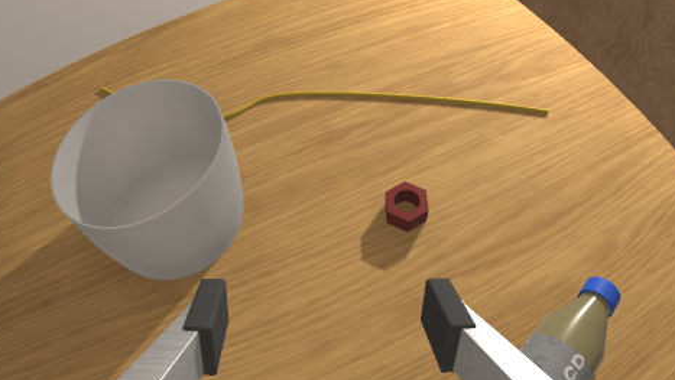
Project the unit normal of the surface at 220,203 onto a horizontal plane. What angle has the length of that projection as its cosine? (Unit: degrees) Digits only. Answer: 2
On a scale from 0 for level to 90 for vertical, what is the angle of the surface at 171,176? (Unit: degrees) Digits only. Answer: 0
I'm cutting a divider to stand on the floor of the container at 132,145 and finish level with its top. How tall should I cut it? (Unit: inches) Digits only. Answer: 3.5
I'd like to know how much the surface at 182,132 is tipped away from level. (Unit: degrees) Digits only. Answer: 85
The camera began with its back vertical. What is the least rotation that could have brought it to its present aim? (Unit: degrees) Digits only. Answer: 55
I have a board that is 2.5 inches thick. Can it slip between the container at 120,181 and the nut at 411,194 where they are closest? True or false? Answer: true
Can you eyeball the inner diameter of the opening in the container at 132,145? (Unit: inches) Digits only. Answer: 5.2
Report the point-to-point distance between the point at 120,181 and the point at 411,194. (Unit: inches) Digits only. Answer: 10.0
